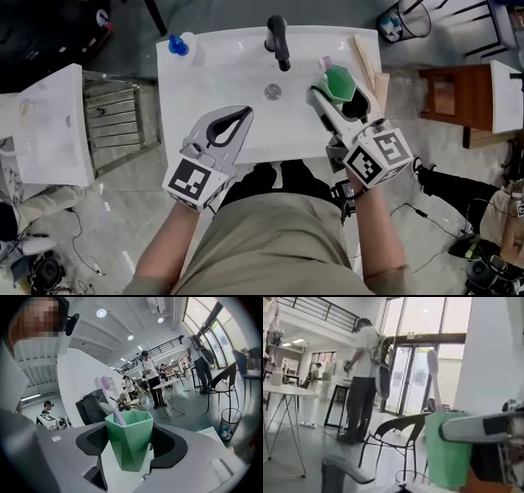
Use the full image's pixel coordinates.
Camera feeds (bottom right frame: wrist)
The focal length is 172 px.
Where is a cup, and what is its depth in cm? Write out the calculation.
Pixel: (447, 450)
Endpoints: (427, 451), (471, 450)
Span in the image = sqrt((471 - 427)**2 + (451 - 450)**2) = 44 px
True span ~ 5.7 cm
Depth = focal length * true span / span in the image = 172 * 5.7 / 44 = 22.3 cm
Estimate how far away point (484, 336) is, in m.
3.489
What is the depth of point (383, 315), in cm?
555.8
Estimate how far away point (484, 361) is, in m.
3.465
